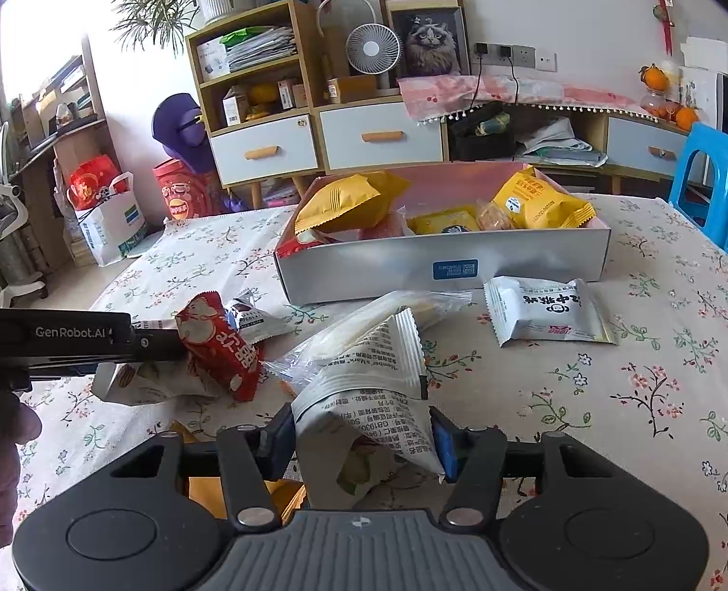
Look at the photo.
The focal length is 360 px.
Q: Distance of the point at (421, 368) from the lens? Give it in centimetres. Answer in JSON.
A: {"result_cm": 12.6}
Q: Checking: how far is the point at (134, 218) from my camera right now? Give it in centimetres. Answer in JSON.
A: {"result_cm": 139.9}
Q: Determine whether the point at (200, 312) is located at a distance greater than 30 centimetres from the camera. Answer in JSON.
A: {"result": false}
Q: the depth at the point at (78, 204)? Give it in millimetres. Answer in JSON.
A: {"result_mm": 1200}
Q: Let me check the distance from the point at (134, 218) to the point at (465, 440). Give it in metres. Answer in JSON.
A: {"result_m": 1.762}
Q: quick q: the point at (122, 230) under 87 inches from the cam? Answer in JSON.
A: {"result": true}
